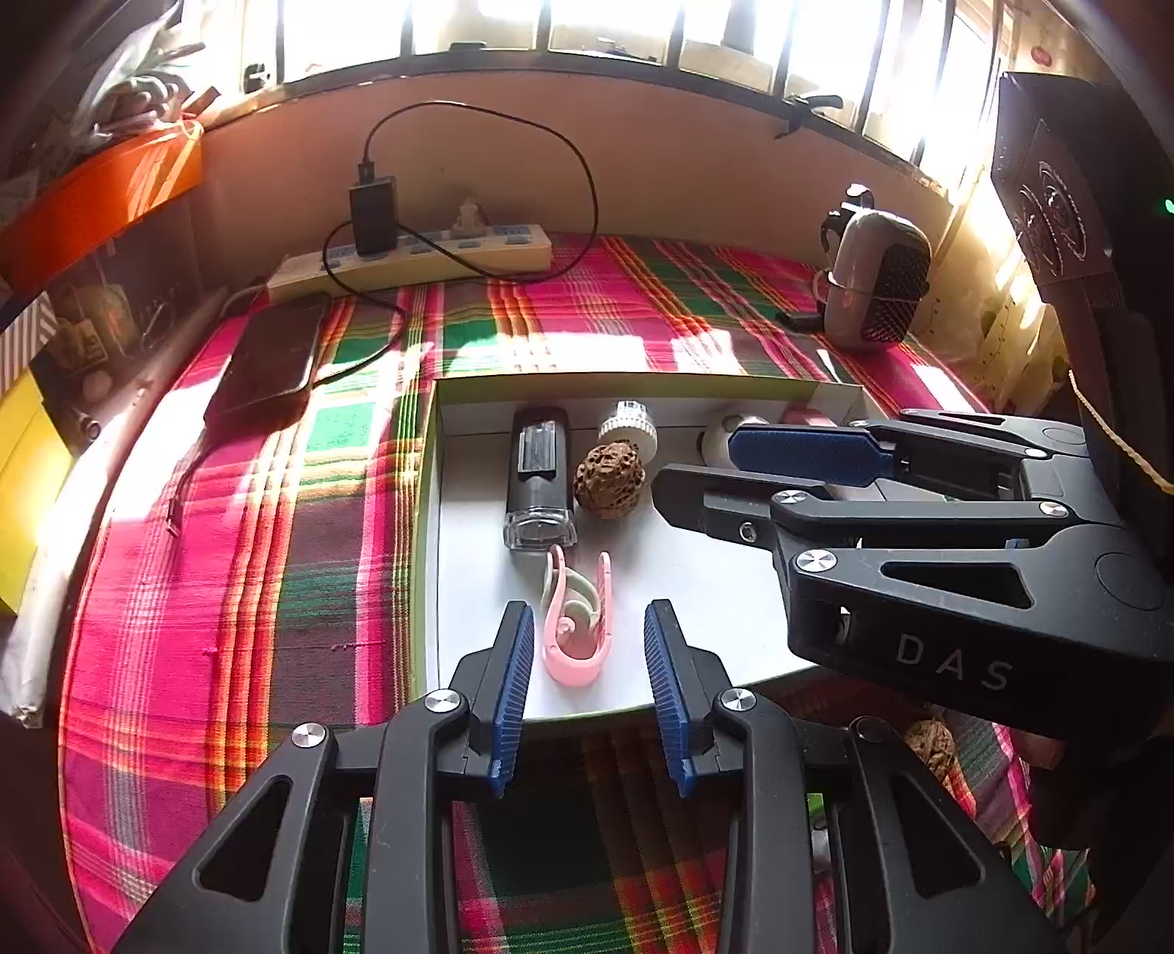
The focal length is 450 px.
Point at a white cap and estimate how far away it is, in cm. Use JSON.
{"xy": [629, 422], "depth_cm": 19.3}
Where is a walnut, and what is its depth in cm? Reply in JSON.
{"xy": [609, 478], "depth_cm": 17.2}
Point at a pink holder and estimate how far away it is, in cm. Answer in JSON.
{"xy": [577, 630], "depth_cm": 14.5}
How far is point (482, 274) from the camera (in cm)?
33.2
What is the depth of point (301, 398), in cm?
21.8
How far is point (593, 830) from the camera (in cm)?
11.5
